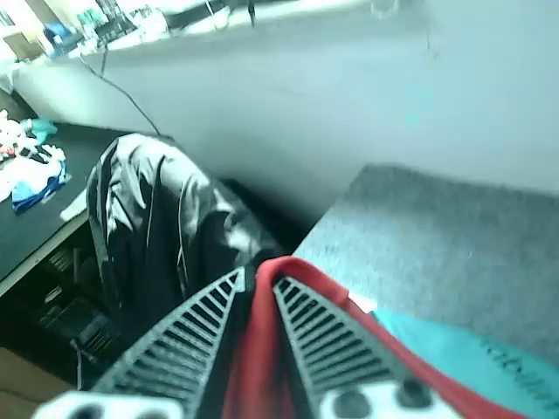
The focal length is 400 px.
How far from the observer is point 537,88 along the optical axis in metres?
0.392

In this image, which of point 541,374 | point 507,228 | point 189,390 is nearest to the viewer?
point 189,390

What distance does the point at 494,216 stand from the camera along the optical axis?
1.545 ft

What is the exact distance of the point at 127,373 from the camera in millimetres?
85

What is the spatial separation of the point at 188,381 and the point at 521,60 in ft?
1.435

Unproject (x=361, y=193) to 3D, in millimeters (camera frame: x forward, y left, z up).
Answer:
(567, -129, 18)

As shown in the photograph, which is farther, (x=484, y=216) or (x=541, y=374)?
(x=484, y=216)

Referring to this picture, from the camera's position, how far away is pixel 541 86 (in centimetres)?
38.8

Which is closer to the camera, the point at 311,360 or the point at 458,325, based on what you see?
the point at 311,360

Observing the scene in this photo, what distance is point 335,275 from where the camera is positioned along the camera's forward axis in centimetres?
48.2

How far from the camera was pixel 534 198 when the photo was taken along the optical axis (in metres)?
0.469

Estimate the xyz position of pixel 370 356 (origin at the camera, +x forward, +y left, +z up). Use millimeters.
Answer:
(88, -22, -33)

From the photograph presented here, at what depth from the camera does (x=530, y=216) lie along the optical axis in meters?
0.456

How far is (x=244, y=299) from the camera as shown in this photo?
0.402 ft

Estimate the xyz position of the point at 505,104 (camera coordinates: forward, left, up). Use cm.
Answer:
(42.3, -24.9, 10.8)

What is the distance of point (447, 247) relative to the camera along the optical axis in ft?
1.559

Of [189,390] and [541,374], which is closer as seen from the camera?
[189,390]

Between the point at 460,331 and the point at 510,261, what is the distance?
0.112 metres

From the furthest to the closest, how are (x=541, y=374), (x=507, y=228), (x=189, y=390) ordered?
1. (x=507, y=228)
2. (x=541, y=374)
3. (x=189, y=390)

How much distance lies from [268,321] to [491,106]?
422 millimetres

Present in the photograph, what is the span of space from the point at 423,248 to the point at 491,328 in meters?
0.120

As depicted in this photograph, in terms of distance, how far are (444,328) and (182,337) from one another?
0.365 metres

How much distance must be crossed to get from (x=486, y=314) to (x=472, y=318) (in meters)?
0.014
